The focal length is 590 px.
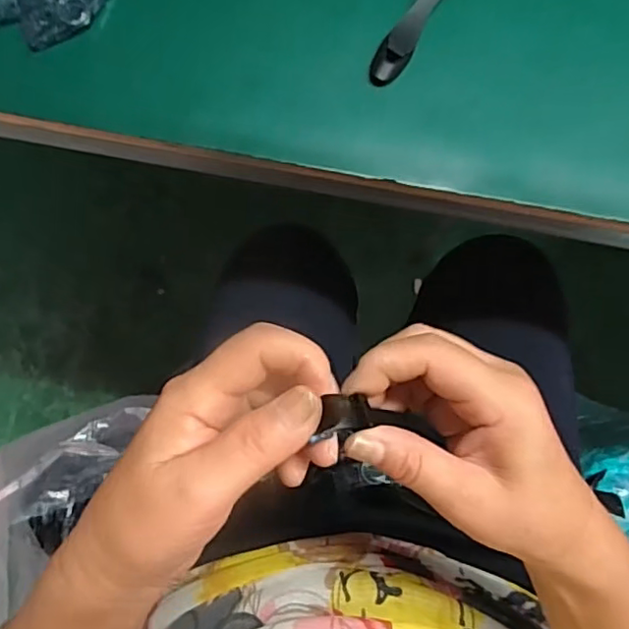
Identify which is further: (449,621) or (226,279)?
(226,279)

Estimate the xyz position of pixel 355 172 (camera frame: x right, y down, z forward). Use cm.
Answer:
(2.1, -7.7, 32.9)

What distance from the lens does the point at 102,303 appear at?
41.27 inches

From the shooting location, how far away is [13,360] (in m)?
1.02

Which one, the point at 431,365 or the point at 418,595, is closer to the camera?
the point at 431,365

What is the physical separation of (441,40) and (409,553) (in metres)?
0.31

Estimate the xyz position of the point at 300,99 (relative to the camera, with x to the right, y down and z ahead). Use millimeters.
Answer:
(-9, -118, 332)

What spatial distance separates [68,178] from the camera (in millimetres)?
1025

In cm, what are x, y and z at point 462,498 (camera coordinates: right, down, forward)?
(5.7, 7.3, 23.3)

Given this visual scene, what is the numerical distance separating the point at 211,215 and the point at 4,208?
0.37 meters

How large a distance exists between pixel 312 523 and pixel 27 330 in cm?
80.5

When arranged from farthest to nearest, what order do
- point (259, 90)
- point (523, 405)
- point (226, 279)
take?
1. point (226, 279)
2. point (259, 90)
3. point (523, 405)

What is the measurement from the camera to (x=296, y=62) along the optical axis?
1.104 feet

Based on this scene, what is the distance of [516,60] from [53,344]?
92.4 centimetres

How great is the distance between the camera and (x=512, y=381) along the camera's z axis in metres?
0.23

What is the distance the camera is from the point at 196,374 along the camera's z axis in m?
0.22

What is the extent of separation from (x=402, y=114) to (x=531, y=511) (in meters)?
0.22

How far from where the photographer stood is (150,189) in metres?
1.03

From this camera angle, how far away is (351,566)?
0.36m

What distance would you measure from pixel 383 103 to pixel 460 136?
0.151 ft

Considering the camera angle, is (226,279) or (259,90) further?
(226,279)

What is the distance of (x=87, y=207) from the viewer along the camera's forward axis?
1.03m

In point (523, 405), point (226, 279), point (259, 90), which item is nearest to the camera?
point (523, 405)
